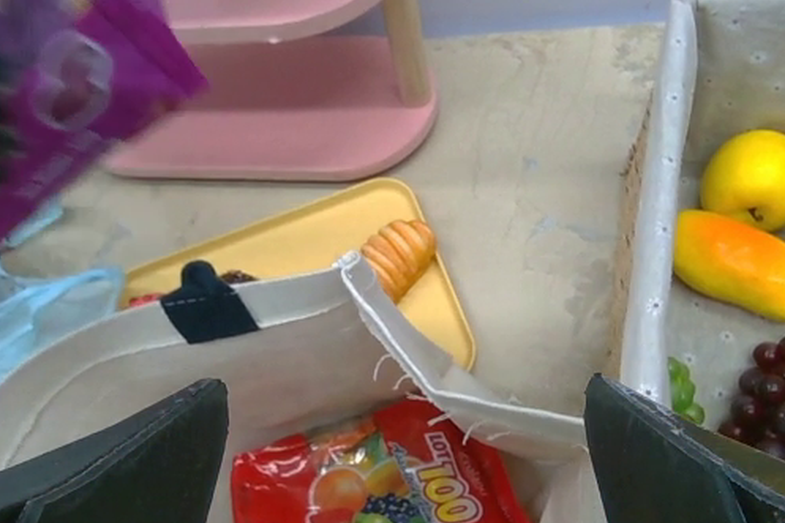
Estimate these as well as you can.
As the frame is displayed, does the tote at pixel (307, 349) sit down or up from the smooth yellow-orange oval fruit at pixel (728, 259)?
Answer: down
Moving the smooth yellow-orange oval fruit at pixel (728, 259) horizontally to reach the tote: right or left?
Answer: left
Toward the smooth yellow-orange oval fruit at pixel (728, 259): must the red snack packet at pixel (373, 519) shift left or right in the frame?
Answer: right
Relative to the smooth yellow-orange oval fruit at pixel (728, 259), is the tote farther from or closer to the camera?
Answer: closer
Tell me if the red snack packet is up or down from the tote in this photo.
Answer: down
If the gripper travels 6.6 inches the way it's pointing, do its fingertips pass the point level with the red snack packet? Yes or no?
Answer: Yes
